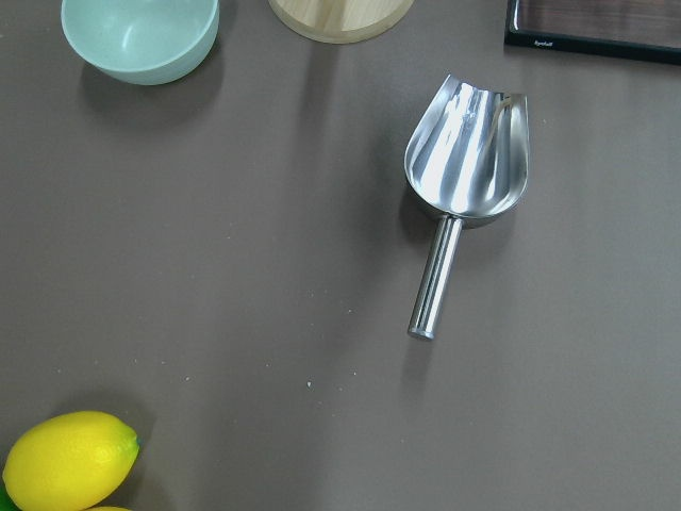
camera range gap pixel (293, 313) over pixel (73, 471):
2.9in.
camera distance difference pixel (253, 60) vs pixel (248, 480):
3.3in.
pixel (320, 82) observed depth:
17.8in.
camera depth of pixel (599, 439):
14.7in.
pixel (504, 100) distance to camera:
16.4in.
